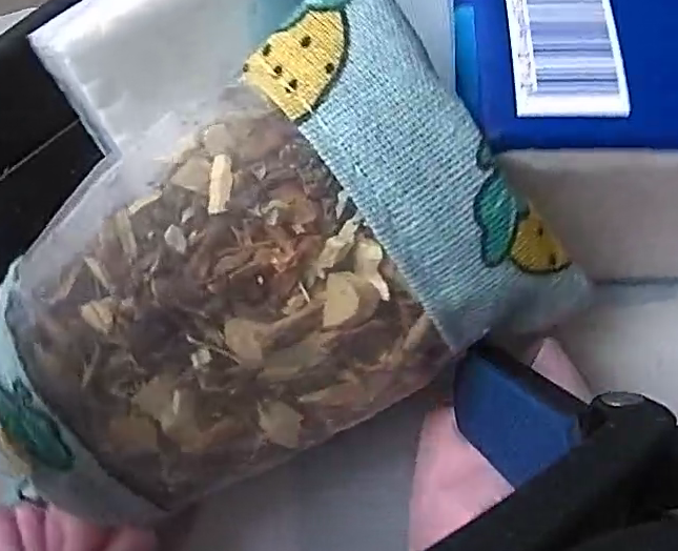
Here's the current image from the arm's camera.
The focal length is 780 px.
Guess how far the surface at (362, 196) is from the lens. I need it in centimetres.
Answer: 12.2 cm
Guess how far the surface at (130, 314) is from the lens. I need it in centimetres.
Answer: 11.3 cm
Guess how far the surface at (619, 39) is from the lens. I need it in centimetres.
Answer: 13.7 cm
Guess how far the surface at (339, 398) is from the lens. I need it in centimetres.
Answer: 11.8 cm
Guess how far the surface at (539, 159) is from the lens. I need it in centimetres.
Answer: 13.4 cm
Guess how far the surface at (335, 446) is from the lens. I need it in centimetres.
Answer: 16.9 cm
